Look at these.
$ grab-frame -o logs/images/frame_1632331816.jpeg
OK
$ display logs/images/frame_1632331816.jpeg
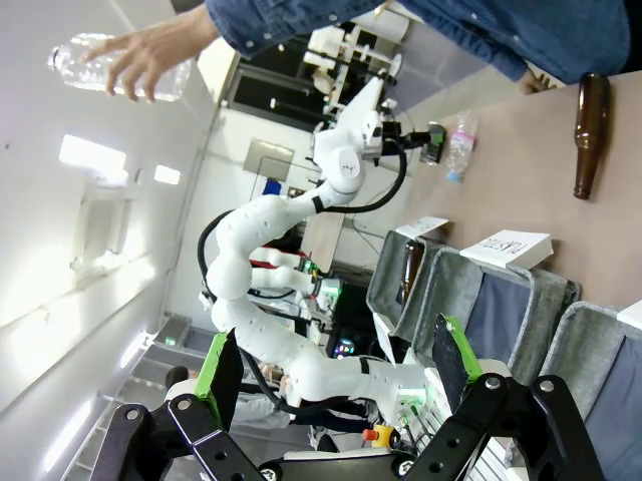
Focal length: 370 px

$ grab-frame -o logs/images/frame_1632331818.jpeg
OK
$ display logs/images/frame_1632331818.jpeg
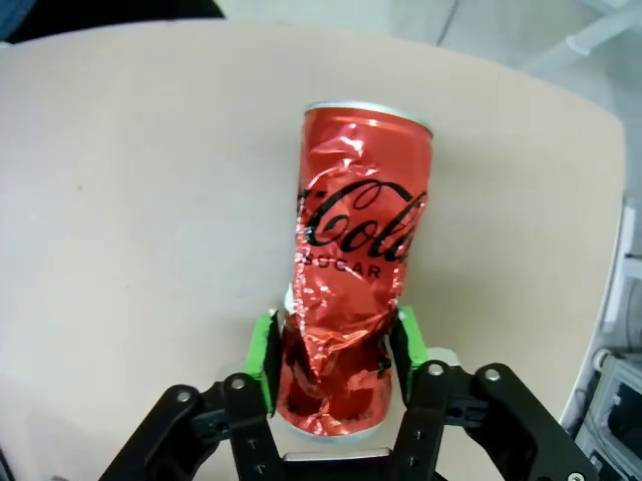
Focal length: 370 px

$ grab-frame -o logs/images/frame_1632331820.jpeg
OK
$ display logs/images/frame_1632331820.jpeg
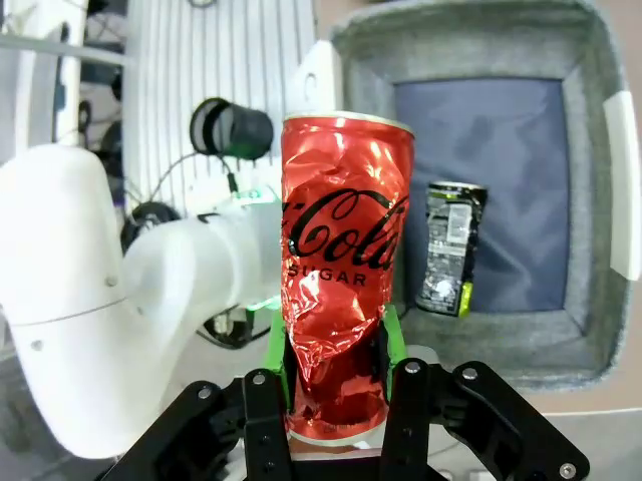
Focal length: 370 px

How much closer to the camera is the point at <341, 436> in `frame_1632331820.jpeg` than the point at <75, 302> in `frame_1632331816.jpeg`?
244 cm

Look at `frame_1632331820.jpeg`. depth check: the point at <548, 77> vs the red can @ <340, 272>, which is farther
the point at <548, 77>

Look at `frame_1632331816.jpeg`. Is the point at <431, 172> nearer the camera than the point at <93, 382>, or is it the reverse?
the point at <431, 172>

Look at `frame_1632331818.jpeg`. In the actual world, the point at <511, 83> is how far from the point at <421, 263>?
~10 cm

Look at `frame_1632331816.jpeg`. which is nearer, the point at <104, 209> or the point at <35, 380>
the point at <35, 380>

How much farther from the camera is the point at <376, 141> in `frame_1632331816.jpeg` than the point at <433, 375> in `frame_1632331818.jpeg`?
72 cm

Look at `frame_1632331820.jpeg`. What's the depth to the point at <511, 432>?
~8 cm

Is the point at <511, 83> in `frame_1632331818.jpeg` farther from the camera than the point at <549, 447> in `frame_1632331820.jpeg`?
yes

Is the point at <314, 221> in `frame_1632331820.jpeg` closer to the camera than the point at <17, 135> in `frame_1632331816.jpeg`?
yes

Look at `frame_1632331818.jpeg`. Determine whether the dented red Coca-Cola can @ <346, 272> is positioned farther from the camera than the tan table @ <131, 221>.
no

